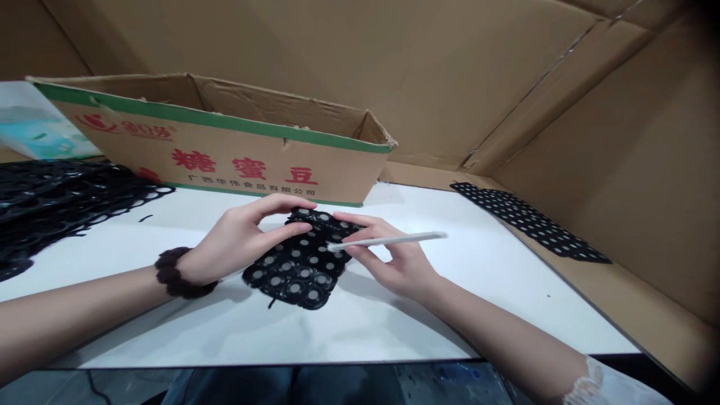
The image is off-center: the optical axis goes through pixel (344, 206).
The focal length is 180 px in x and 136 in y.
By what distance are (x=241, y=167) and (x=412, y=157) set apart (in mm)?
525

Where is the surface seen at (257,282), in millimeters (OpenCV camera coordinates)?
(-97, 113, 198)

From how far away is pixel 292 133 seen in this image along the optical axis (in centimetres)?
22.1

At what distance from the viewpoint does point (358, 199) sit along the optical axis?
34.3 cm

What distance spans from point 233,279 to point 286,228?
106mm

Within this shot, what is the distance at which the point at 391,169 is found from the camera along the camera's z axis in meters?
0.539

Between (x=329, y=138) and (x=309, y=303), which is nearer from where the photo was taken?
(x=309, y=303)

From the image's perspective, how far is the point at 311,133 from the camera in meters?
0.223

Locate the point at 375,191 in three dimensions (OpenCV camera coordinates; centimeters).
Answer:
(7.6, -4.6, 42.5)

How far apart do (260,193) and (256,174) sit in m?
0.050

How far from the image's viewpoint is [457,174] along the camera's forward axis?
2.004 ft

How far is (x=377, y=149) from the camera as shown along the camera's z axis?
241 millimetres

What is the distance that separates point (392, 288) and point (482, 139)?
2.134 feet

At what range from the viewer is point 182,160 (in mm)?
260

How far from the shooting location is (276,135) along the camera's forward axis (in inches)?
8.79

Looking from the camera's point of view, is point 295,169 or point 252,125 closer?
point 252,125

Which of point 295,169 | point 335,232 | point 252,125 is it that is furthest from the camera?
point 295,169

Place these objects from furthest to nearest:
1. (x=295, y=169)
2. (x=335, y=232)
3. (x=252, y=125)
(x=295, y=169), (x=252, y=125), (x=335, y=232)

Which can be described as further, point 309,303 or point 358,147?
point 358,147

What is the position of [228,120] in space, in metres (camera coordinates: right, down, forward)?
(-0.137, -0.135, 0.211)

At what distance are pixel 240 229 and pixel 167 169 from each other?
0.251m

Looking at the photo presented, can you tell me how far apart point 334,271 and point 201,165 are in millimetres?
283

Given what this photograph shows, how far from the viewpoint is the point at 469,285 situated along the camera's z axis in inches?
9.86
